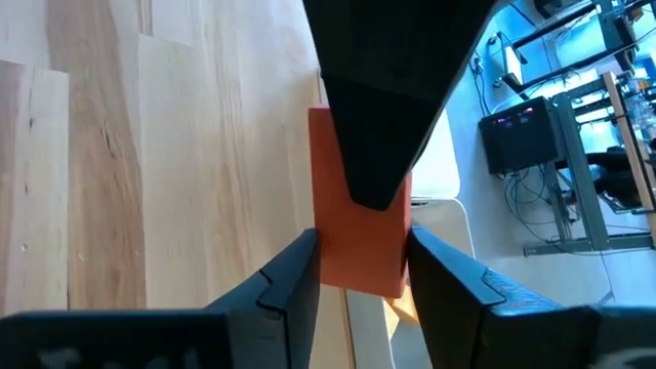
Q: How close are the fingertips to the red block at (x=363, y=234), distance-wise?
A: 0.011 metres
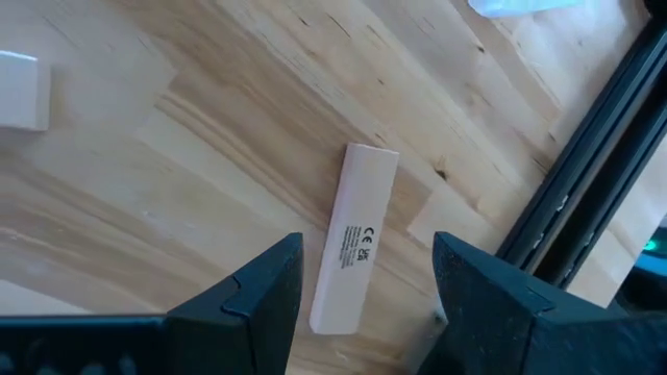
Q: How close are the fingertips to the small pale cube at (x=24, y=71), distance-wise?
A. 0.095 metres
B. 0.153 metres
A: B. 0.153 metres
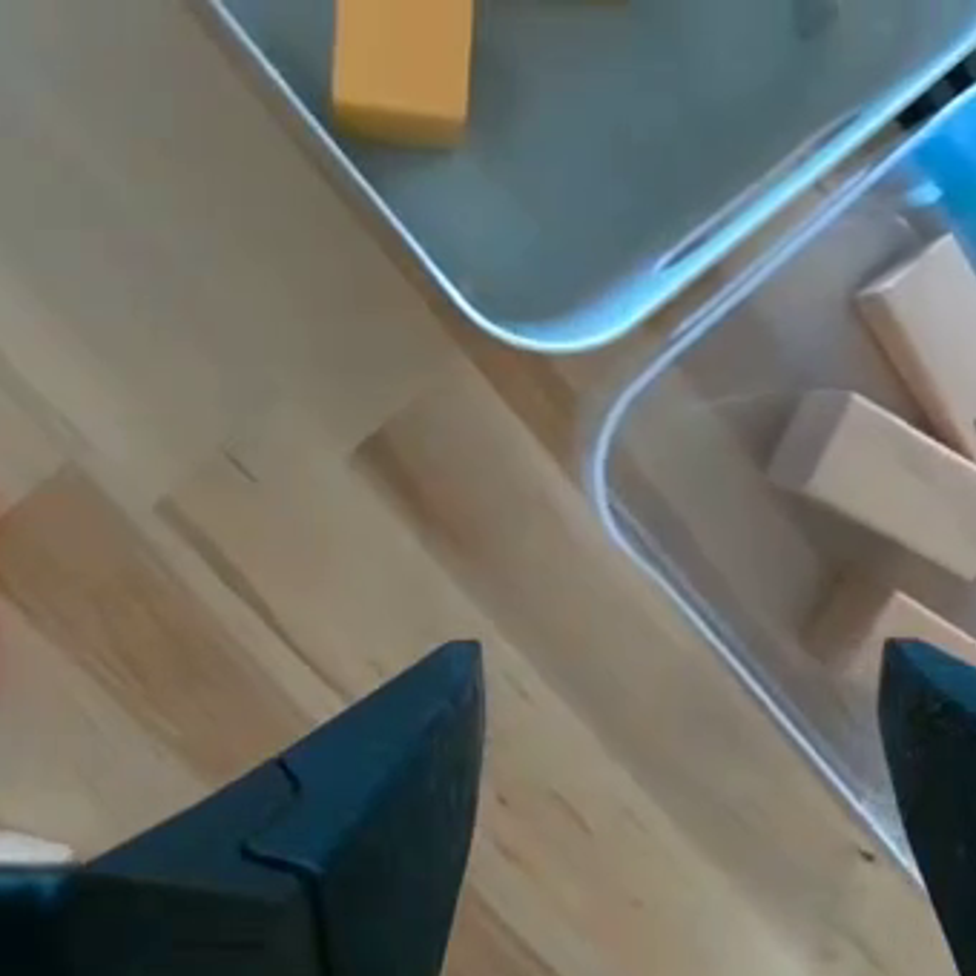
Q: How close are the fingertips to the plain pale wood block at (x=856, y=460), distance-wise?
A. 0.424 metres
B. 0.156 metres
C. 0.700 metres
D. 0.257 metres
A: B. 0.156 metres
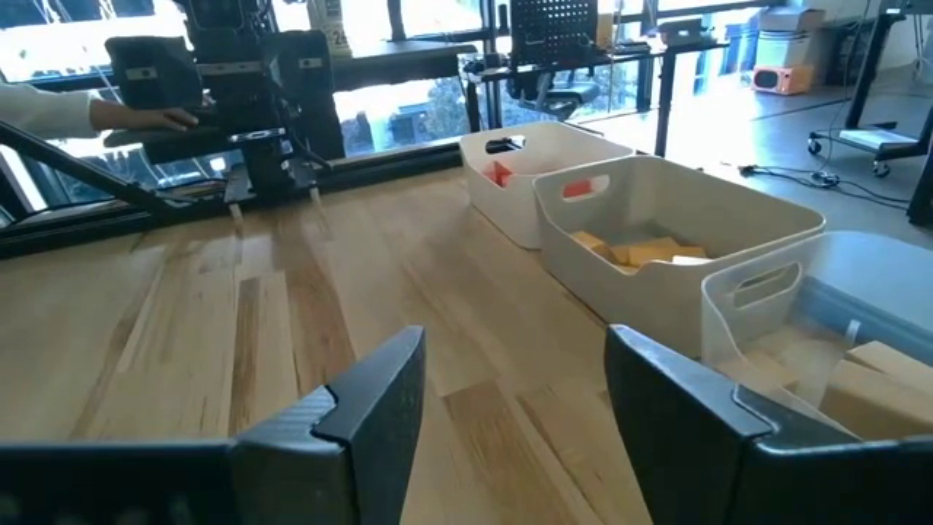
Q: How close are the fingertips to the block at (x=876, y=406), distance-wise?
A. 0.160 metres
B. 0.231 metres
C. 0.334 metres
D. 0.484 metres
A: B. 0.231 metres
